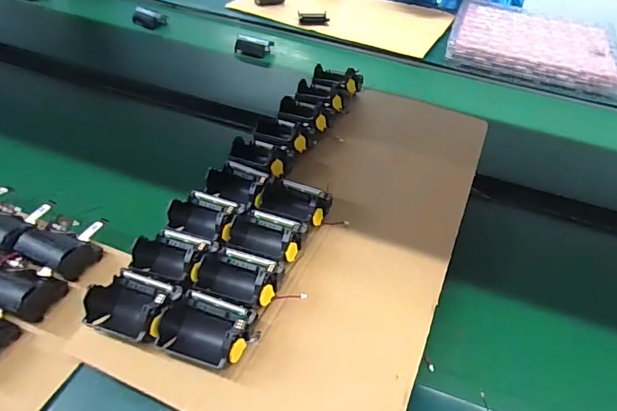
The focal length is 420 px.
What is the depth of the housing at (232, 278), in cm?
40.4
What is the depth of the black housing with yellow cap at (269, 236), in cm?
44.6
